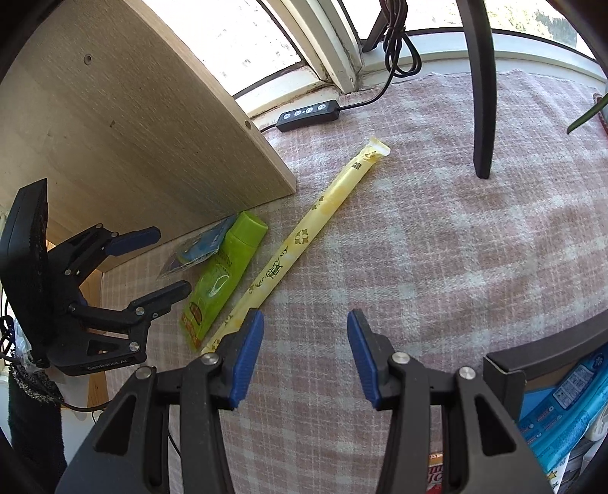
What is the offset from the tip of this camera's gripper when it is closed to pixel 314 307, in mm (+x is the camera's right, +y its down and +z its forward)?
(6, 3, 39)

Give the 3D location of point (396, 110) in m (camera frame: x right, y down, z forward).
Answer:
(0.084, -0.131, 0.172)

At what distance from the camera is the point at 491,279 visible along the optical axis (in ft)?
0.38

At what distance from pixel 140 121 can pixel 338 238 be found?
6.90 inches

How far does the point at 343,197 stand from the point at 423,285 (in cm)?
8.7

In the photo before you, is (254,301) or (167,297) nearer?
(167,297)

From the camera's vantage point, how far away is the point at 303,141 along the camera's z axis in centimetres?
21.0

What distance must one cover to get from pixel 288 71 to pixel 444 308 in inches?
11.45

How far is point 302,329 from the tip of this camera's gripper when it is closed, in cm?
4.4

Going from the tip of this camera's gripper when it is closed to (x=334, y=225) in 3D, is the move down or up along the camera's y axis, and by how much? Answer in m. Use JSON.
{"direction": "up", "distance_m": 0.058}

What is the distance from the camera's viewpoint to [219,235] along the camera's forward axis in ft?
0.68

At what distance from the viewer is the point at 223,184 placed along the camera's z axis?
0.610 feet

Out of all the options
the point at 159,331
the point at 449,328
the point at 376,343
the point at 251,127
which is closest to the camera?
the point at 376,343

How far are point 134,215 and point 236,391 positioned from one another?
24.8cm

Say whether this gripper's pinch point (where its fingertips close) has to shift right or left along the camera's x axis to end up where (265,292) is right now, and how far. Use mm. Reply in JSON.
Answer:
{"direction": "left", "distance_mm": 33}

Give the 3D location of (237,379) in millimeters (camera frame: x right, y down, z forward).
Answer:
(-23, 44, 70)

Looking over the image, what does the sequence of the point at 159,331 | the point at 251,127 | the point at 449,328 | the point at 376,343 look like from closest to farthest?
the point at 376,343
the point at 449,328
the point at 251,127
the point at 159,331

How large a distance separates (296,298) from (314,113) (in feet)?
0.56

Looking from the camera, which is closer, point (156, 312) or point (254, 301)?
point (156, 312)

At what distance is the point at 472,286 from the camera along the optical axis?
0.396 ft

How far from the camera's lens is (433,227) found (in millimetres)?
141

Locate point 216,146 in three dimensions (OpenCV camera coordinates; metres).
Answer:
(-0.064, -0.078, 0.149)

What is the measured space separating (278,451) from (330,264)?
0.567 feet

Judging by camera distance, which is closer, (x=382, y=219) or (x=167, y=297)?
(x=167, y=297)

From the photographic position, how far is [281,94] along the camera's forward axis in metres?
0.22

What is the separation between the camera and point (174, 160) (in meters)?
0.16

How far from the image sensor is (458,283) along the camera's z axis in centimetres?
12.6
